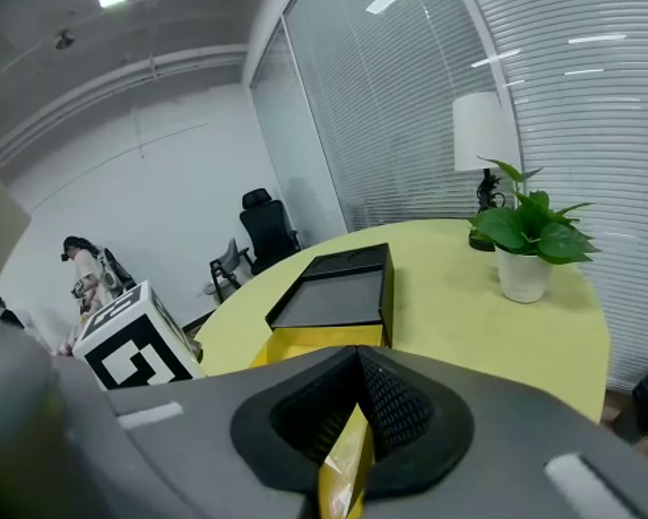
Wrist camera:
The black lid at column 332, row 291 or the point at column 365, row 142: which one is nearer the camera? The black lid at column 332, row 291.
At what distance from the camera does the potted plant at column 528, row 240 appear in metres? A rough figure will do. 0.19 metres.
what is distance between the point at column 260, row 225 and the potted plant at column 528, row 240
(in metres) A rough figure will do. 2.36 metres.
Estimate depth: the point at column 397, row 69. (in metres) A rough figure will do. 0.58 metres.
Where along the depth axis is the point at column 260, row 225, counting from the camera in metres? A rough figure will do. 2.29 metres.
What distance is the point at column 516, row 148 from the camera at in metres? A rough figure will do. 0.39 metres.
